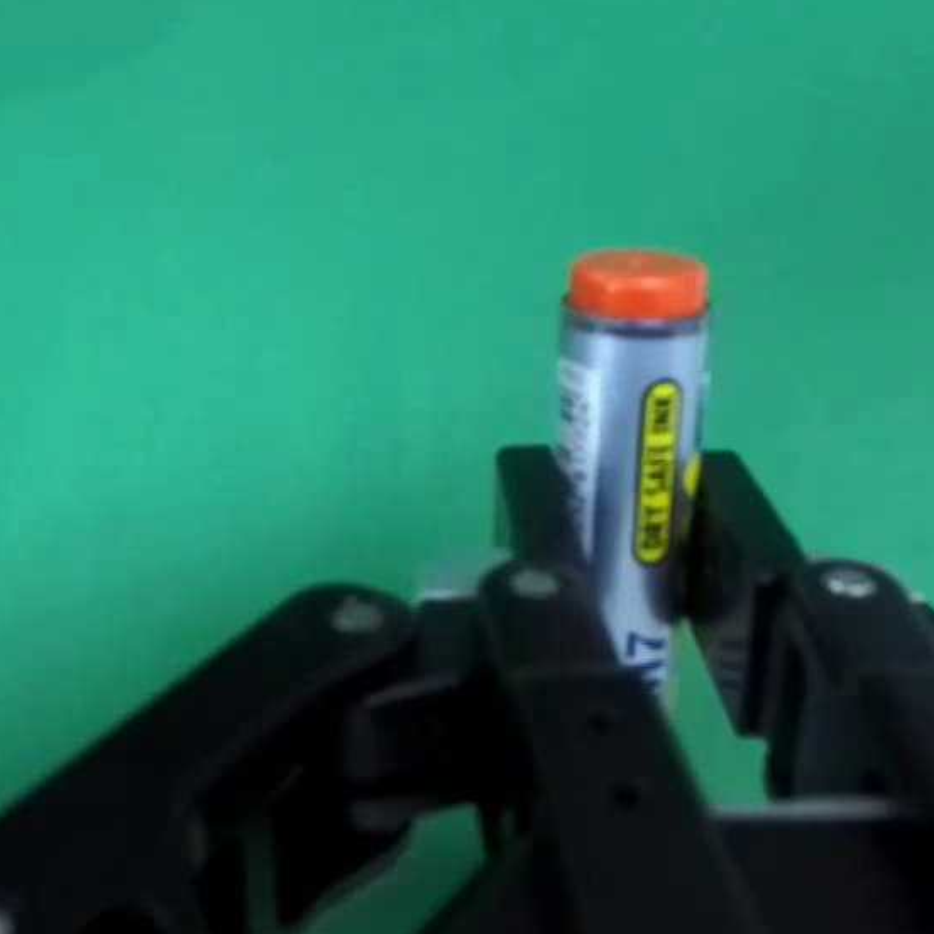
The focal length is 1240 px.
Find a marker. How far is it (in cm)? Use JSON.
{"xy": [635, 302], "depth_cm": 15.0}
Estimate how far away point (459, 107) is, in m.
0.365
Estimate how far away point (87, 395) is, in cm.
35.1
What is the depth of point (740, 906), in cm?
7.6
